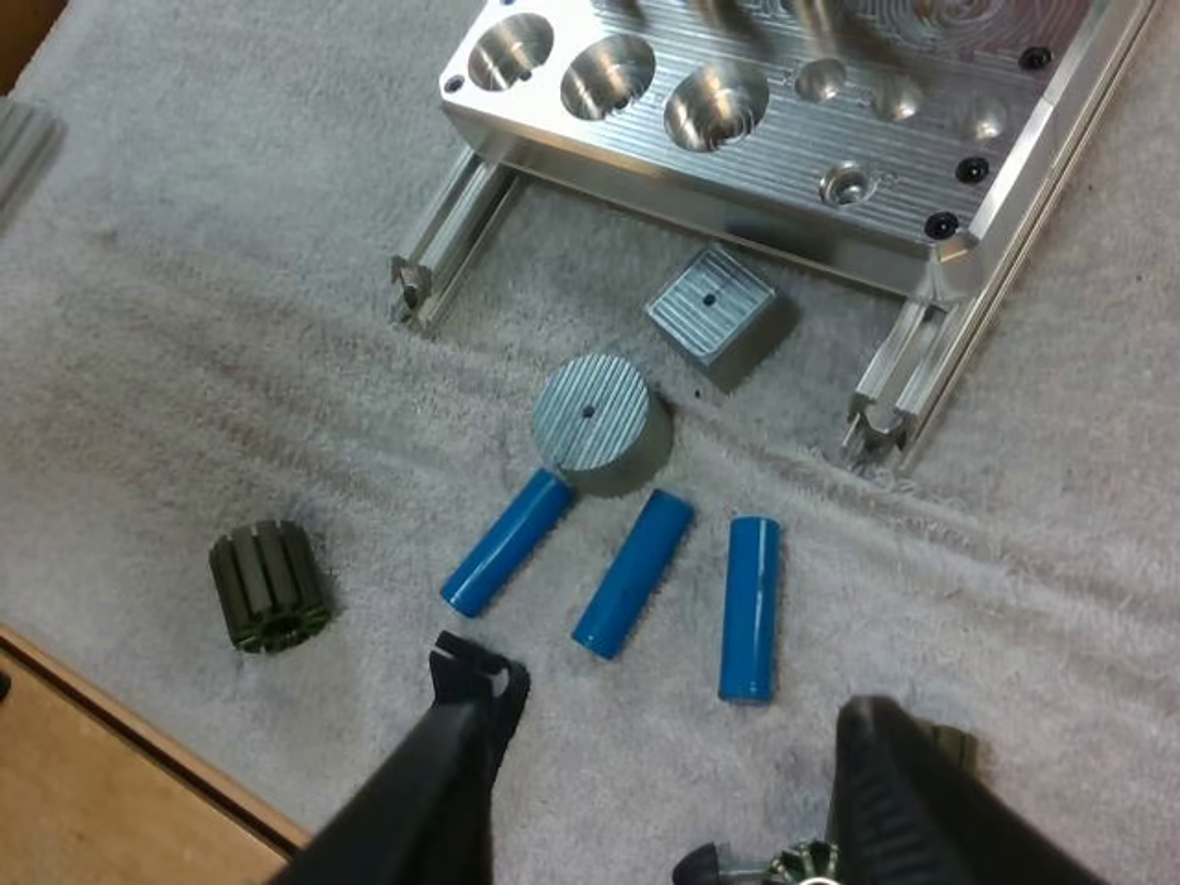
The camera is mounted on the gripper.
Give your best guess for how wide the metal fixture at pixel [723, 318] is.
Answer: Roughly 1.8 in.
